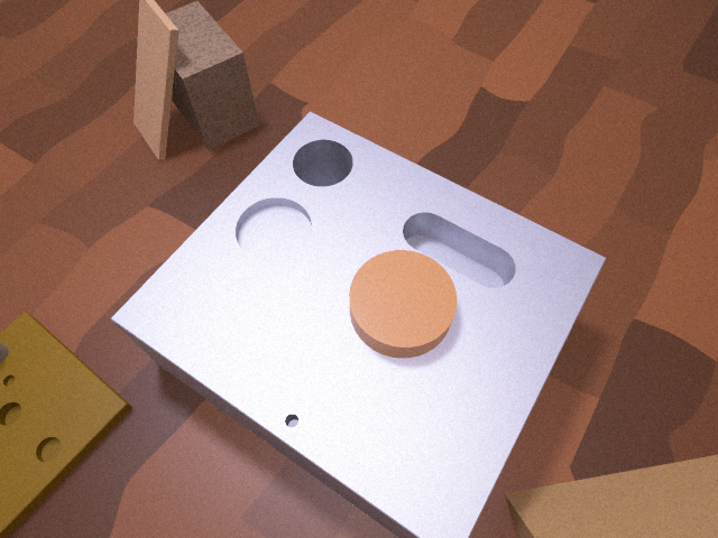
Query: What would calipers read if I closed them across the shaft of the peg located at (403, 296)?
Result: 5 cm
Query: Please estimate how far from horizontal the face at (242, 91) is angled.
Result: 90 degrees
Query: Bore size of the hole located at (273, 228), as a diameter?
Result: 4 cm
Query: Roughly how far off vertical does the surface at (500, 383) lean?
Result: 90 degrees
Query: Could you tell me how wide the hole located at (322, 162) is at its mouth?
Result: 3 cm
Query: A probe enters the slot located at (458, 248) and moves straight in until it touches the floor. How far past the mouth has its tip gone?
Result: 2 cm
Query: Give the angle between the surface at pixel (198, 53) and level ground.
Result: 0 degrees
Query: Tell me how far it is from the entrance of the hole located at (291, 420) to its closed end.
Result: 1 cm
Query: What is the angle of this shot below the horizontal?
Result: 61 degrees
